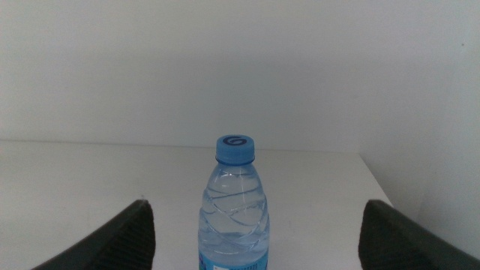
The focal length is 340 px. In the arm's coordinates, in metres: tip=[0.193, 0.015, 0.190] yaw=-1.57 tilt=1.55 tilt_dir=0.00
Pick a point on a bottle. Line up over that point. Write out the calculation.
Bottle: at (234, 221)
Going straight down, the gripper lands: below the image
Error right in the image ≈ -0.007 m
Error up in the image ≈ 0.126 m
Image right, in the arm's axes = (cos(yaw), sin(yaw)) = (cos(-1.57), sin(-1.57)) = (0.001, -1.000)
Image up, in the arm's axes = (-sin(yaw), cos(yaw)) = (1.000, 0.001)
Move = error right * image right + error up * image up = -0.007 * (0.001, -1.000) + 0.126 * (1.000, 0.001) = (0.126, 0.007) m
Goal = tip + move = (0.193, 0.015) + (0.126, 0.007) = (0.319, 0.022) m
Length of the move = sqrt(0.126^2 + 0.007^2) = 0.126 m
Lined up to begin with (within 0.02 m)? 0.126 >= 0.02, so no
